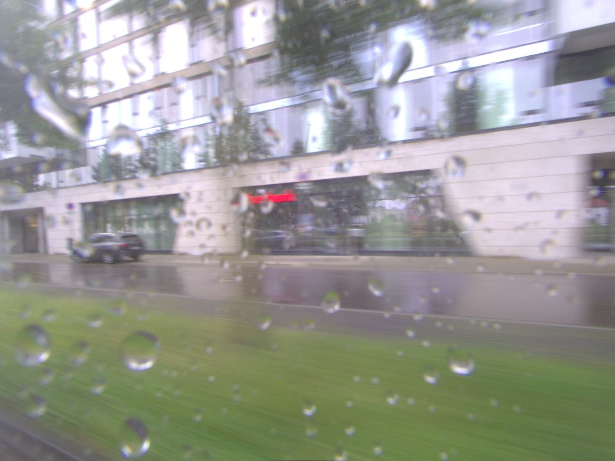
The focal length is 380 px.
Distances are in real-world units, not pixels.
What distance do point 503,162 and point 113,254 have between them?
58.2 ft

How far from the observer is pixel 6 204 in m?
31.7

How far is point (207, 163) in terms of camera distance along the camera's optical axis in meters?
21.6

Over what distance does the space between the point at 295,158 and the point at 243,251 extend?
15313 mm

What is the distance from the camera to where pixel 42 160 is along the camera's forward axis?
1138 inches

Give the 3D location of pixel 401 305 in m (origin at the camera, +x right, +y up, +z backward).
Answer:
(1.83, -1.42, -7.35)

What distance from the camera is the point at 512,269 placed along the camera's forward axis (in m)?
11.3

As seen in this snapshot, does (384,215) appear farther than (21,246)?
No

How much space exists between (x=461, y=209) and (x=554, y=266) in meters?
4.13

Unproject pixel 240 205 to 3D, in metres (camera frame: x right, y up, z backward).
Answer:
(-0.68, 0.24, -3.81)

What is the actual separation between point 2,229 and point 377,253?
34.6 metres

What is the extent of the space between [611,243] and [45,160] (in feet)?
117

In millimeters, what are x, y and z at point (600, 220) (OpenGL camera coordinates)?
(11441, 371, -14903)

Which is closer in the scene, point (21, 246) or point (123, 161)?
point (123, 161)

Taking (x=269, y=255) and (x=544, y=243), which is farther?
(x=269, y=255)

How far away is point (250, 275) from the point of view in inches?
149

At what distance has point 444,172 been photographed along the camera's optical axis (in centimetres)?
1526

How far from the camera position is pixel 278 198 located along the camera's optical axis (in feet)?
62.0

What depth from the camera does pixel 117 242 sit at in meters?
18.6

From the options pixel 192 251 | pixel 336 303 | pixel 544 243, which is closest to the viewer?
pixel 336 303

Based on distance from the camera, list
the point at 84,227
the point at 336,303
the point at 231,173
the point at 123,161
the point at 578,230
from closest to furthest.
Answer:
the point at 231,173, the point at 336,303, the point at 578,230, the point at 123,161, the point at 84,227

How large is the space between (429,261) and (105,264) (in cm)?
1526

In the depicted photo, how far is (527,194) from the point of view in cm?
1393
